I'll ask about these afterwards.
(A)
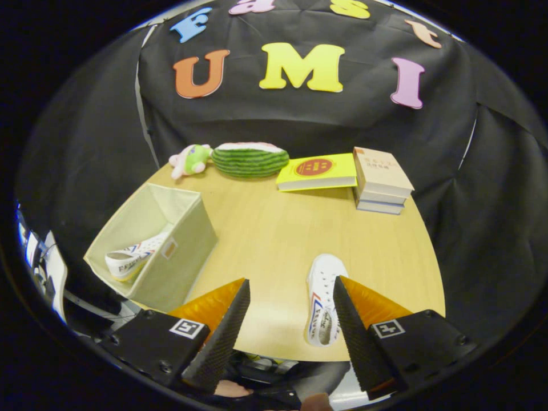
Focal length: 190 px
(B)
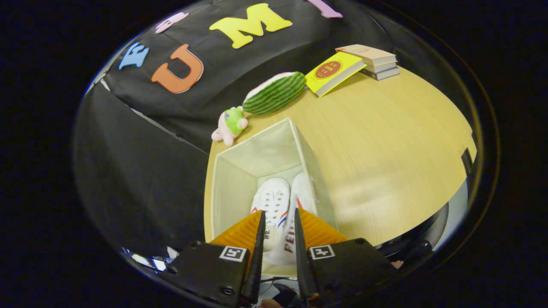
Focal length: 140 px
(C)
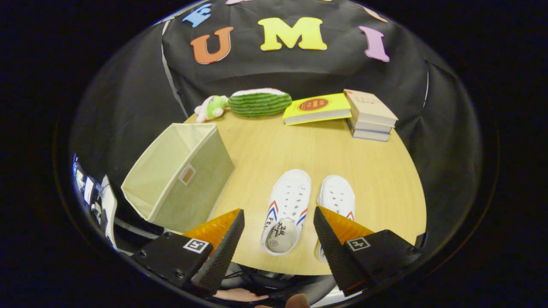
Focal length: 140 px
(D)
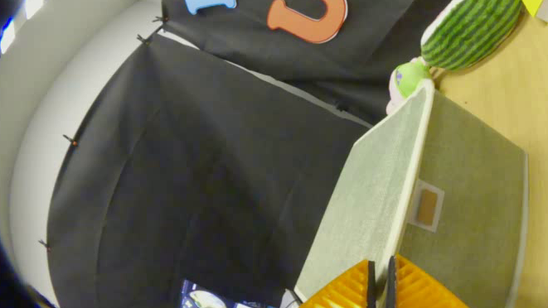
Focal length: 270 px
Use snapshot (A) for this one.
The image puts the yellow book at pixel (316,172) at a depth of 605 millimeters.
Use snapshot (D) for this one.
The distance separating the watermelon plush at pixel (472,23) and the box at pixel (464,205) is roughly 435 millimeters.
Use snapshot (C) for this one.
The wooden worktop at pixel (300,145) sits 461 millimeters from the camera.
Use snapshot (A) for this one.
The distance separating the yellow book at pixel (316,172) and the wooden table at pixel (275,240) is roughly 296 millimeters.
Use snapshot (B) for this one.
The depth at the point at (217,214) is 234 millimeters.
